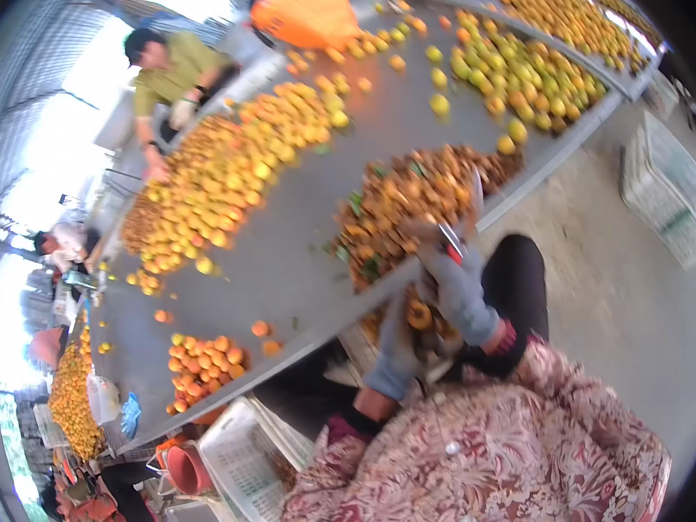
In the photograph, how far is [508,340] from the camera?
0.249 metres

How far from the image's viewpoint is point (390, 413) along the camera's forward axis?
0.291m

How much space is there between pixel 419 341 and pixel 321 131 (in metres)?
0.525

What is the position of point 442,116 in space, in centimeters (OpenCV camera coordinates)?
(21.6, -32.7, 51.7)

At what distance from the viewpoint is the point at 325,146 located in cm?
59.8

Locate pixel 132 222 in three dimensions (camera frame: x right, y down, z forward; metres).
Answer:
(-0.927, -0.188, 0.880)

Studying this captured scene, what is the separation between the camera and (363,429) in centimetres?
28.5

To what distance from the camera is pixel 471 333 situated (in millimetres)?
261

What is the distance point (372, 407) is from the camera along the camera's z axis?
29.9 cm

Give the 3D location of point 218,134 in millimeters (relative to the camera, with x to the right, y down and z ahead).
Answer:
(-439, -450, 781)

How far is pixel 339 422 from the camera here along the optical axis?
30.2cm

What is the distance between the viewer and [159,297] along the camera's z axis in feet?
2.493

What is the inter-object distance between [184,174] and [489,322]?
0.995m

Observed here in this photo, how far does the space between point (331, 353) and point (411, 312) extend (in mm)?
423

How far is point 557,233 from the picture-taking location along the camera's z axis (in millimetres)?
671

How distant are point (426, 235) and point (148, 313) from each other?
984mm
